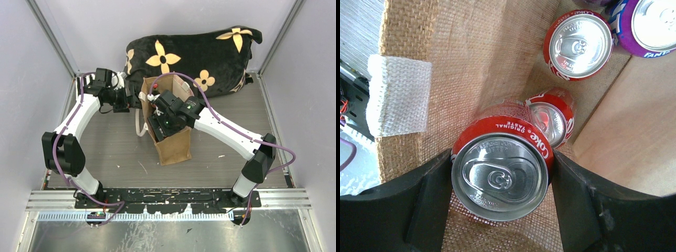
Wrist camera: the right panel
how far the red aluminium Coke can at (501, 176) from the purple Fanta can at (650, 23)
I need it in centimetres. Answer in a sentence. The 3D distance between the red aluminium Coke can at (501, 176) and the purple Fanta can at (650, 23) comes to 17.6 cm.
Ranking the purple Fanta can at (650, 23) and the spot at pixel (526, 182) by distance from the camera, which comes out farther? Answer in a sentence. In terms of distance to the camera, between the purple Fanta can at (650, 23) and the spot at pixel (526, 182) the larger belongs to the purple Fanta can at (650, 23).
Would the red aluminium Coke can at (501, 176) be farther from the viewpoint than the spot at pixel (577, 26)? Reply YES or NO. NO
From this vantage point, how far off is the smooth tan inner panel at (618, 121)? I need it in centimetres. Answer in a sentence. In this image, the depth of the smooth tan inner panel at (618, 121) is roughly 25.3 cm.
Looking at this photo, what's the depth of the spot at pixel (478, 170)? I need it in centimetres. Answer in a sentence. From where the picture was taken, the spot at pixel (478, 170) is about 10.8 cm away.
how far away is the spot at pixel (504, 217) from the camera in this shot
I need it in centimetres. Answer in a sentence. The distance between the lens and the spot at pixel (504, 217) is 11.3 cm.
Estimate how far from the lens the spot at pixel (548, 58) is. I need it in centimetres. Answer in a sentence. The distance between the lens and the spot at pixel (548, 58) is 19.9 cm.
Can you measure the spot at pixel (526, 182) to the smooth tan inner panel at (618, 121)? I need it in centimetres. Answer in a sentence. The estimated distance from the smooth tan inner panel at (618, 121) to the spot at pixel (526, 182) is 19.7 cm.
